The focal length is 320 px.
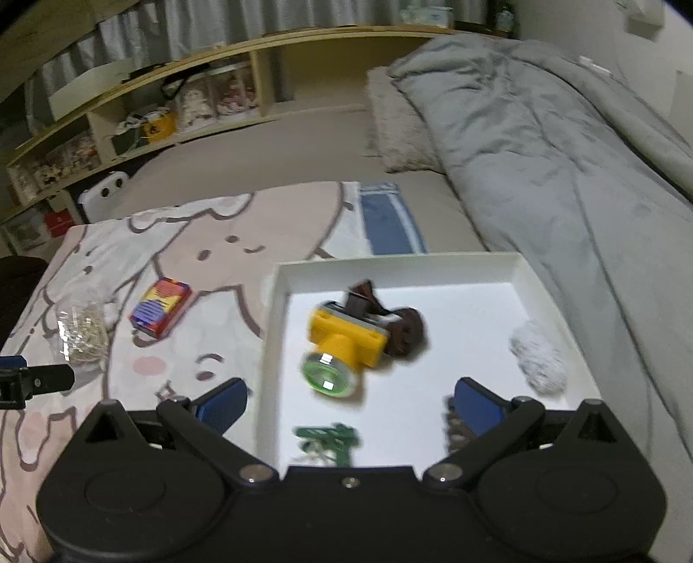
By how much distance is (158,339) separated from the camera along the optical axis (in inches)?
14.74

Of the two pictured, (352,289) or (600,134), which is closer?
(352,289)

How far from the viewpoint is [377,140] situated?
750 millimetres

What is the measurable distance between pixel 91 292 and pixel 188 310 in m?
0.243

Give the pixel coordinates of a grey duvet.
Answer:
(542, 152)

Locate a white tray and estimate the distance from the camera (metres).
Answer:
(277,312), 0.355 metres

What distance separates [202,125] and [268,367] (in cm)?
109.0

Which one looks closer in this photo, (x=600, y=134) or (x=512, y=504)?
(x=512, y=504)

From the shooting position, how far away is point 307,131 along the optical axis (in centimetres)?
84.8

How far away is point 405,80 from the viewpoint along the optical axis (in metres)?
0.619

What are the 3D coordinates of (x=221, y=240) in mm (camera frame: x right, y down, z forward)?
(-223, -104, 505)

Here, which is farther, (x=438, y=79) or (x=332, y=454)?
(x=438, y=79)

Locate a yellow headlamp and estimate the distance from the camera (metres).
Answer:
[342, 342], 0.293 metres

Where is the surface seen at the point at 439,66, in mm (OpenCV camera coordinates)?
(187, -520, 558)

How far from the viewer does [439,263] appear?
390mm

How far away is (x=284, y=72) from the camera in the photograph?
1.024 metres

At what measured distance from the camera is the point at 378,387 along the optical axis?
0.315m

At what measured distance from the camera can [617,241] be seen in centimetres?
26.8

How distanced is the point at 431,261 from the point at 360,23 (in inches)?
44.45

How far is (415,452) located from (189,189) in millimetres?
734
